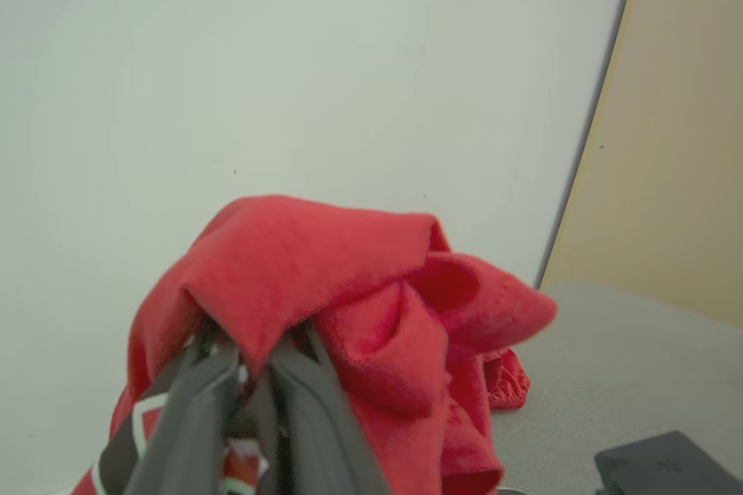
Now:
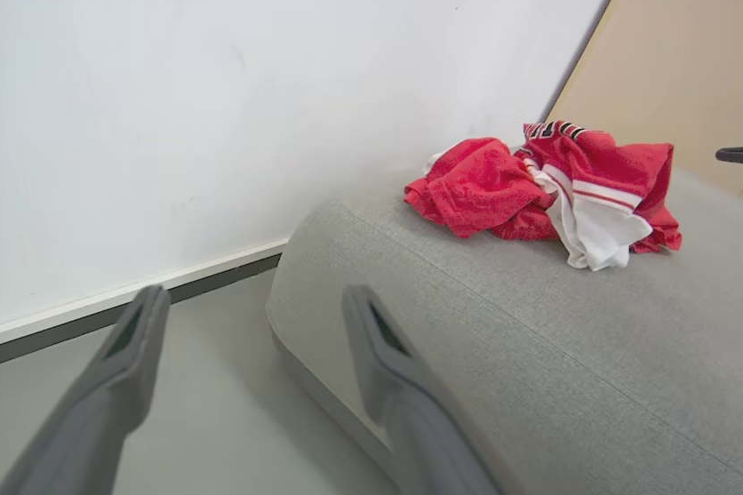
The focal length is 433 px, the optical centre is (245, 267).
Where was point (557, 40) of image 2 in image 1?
[533, 198]
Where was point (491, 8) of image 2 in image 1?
[454, 191]
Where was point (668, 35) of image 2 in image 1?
[635, 183]
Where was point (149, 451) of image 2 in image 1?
out of view
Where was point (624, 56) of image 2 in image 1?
[600, 204]
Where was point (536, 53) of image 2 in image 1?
[514, 213]
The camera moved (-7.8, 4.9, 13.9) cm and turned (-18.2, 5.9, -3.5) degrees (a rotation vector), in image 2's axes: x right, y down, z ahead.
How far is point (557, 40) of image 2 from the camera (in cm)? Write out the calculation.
Same point in image 1: (533, 198)
Lens distortion: too large to triangulate
Depth by eye: about 120.4 cm
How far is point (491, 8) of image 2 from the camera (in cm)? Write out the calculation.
Same point in image 1: (454, 191)
Lens distortion: too large to triangulate
Depth by eye: about 89.5 cm
